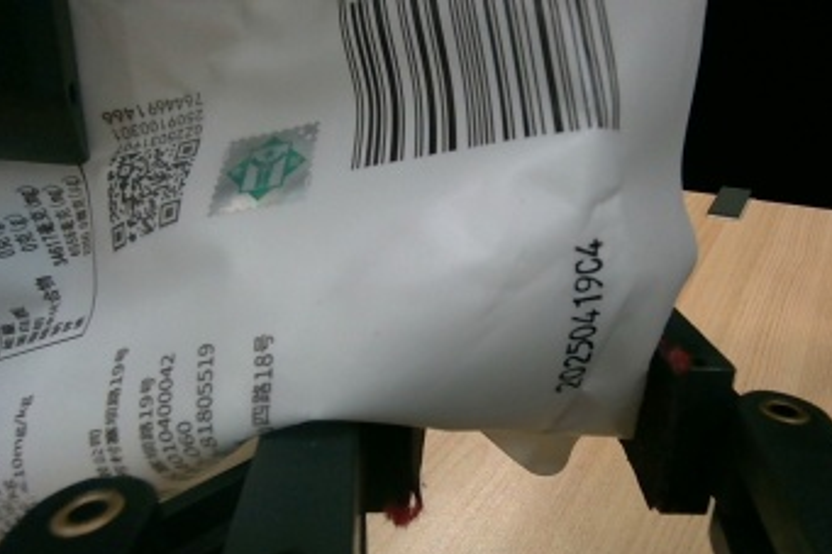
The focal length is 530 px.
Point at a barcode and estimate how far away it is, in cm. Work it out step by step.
Position in the image: (479, 71)
Edge pixels: (352, 84), (613, 61)
Size in pixels = √((613 − 352)² + (84 − 61)²) = 262 px
Real size ≈ 3.2 cm
Depth = focal length × real size ÷ size in pixels = 530 × 3.2 ÷ 262 = 6.5 cm
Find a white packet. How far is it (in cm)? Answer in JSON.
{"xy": [318, 250], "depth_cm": 6.6}
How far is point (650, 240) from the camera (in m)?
0.065
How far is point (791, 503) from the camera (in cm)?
5.4
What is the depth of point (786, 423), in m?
0.067
